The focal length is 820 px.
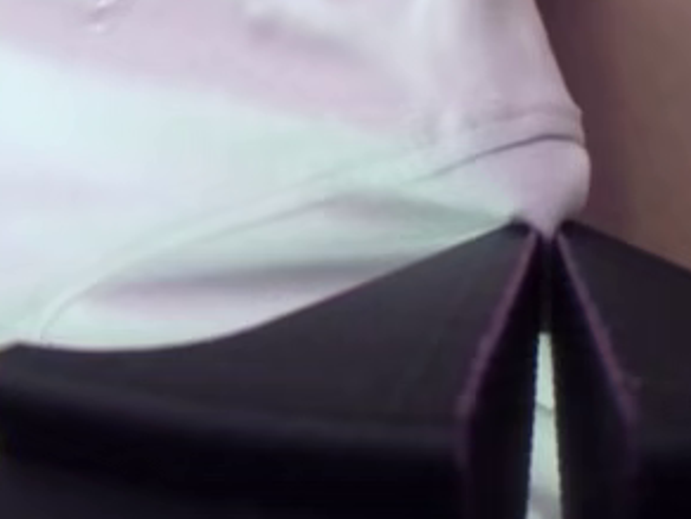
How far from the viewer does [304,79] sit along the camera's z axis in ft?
0.65

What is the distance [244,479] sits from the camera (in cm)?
4.6

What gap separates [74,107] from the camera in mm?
256

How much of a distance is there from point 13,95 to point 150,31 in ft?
0.27

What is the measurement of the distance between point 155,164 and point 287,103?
2.23 inches

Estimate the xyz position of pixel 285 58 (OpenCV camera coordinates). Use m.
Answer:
(-0.016, -0.050, 0.201)

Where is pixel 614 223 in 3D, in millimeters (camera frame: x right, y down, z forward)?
(64, -7, 189)

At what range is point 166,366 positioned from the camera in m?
0.05

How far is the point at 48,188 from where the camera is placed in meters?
0.28

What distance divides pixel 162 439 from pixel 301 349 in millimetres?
18

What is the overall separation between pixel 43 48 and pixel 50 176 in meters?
0.04

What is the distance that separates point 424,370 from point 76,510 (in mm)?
26

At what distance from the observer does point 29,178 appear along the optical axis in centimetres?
28.2

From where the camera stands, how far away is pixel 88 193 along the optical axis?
0.855 ft

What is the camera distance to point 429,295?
7.6 centimetres

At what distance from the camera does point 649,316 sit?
2.59 inches

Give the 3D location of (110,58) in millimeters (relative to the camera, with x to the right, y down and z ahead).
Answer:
(-75, -57, 241)
